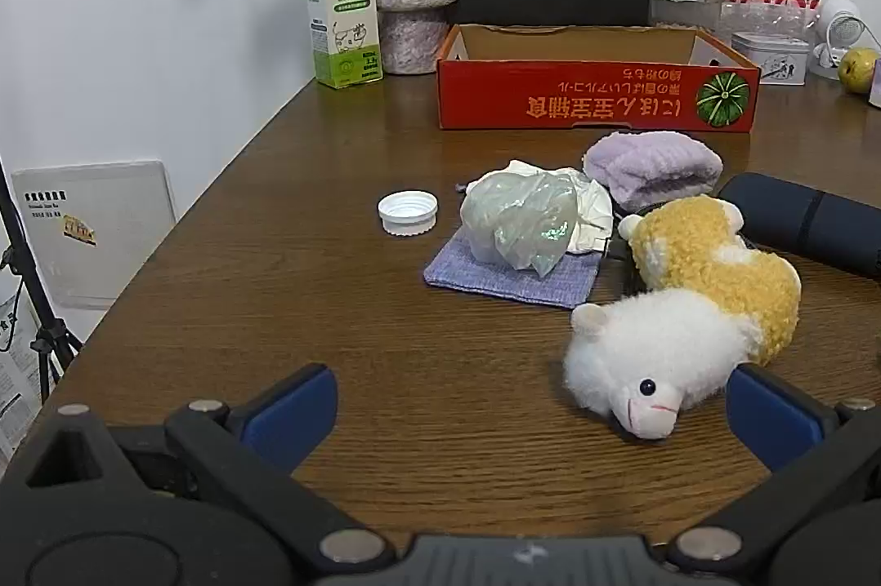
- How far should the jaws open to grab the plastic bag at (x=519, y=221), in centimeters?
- 6.5 centimeters.
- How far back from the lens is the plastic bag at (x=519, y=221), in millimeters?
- 337 millimeters.
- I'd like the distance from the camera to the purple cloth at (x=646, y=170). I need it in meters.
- 0.402 meters.
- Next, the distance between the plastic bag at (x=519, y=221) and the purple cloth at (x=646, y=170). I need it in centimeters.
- 11.2 centimeters.
